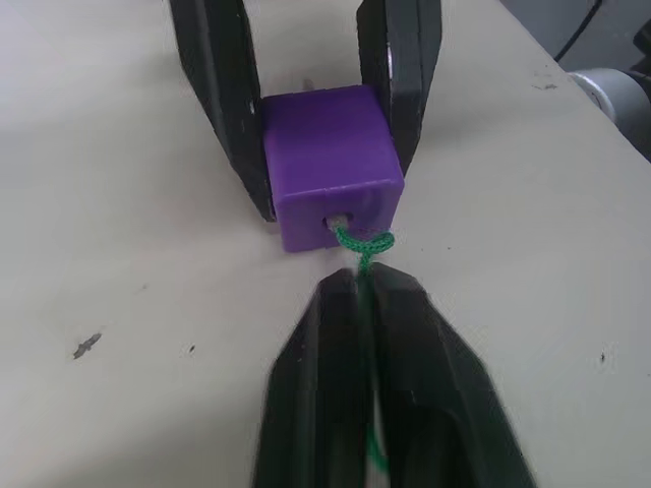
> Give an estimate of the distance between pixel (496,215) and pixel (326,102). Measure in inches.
2.3
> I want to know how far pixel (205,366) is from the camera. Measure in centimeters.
9.5
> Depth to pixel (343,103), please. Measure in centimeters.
9.4
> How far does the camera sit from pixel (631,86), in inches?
10.2
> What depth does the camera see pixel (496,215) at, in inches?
4.5
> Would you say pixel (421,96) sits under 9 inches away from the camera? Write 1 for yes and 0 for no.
1
